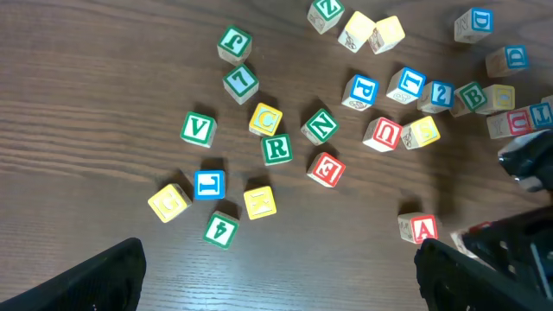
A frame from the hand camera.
Question: What's the left-right separation from the fingertips to the blue-framed cube @ <208, 178>?
Answer: Should be 0.074 m to the left.

Question: What's the sideways correction so the jaws line up with the green block @ <275, 143>?
Answer: About 0.003 m to the left, I think.

Question: how far in front of the tool tip is the blue-framed cube @ <208, 178>, along the approach
Answer: 0.188 m along the approach axis.

Question: Given the gripper's current pointing direction, how far ahead of the fingertips is the green block @ <275, 143>?
Answer: Approx. 0.215 m.

